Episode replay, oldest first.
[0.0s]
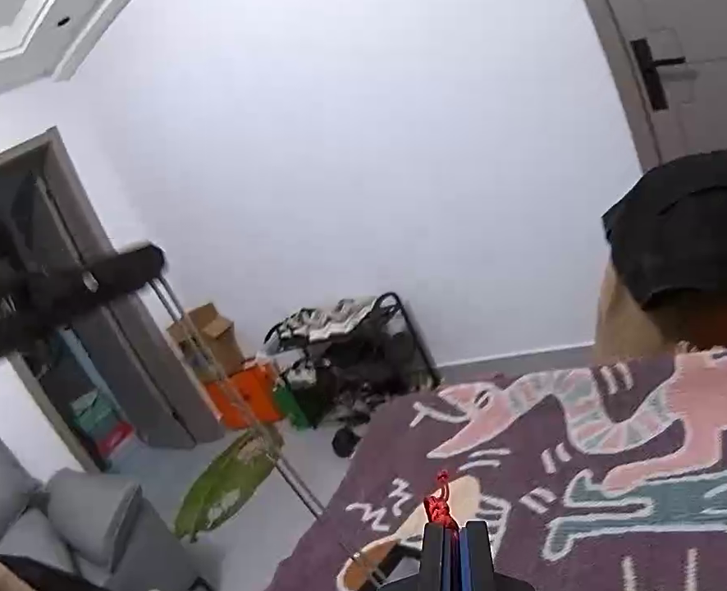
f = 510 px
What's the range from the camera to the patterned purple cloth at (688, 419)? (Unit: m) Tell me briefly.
About 0.37 metres from the camera.
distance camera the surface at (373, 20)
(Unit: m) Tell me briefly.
I'd say 1.61 metres.
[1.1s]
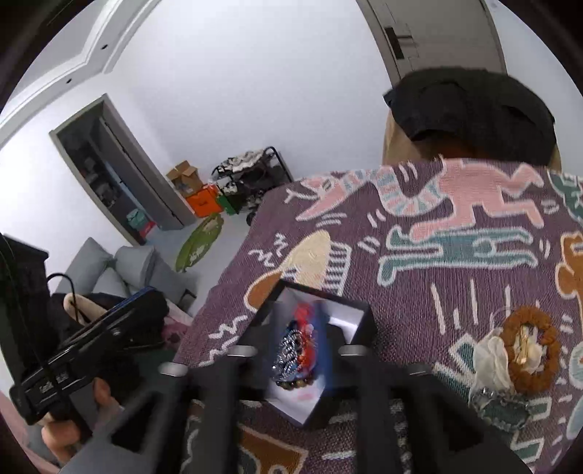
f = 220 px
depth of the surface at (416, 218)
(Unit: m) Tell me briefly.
0.29 metres.
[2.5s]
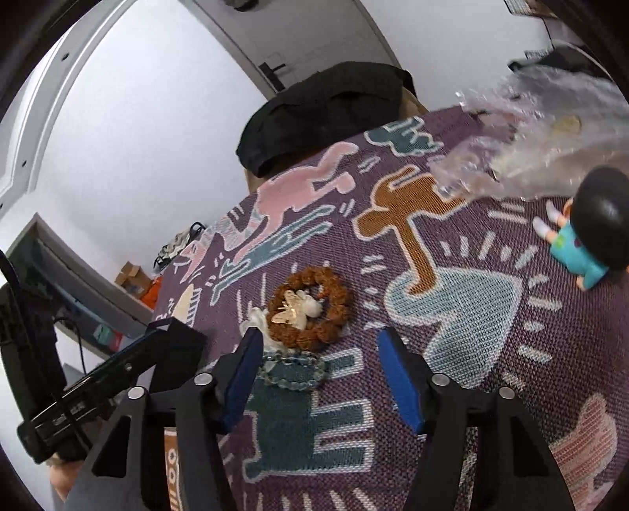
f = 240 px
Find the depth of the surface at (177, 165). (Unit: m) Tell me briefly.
Estimated at 1.46 metres.
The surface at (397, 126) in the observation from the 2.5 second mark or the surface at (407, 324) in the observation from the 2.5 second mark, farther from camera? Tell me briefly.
That's the surface at (397, 126) in the observation from the 2.5 second mark.
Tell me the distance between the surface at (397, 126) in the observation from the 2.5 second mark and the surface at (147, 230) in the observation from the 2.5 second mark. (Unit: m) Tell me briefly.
2.23 metres or so.
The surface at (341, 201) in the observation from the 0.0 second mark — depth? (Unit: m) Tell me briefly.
1.99 metres or so.
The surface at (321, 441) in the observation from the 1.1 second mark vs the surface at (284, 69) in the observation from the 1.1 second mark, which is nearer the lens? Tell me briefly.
The surface at (321, 441) in the observation from the 1.1 second mark is the nearer one.
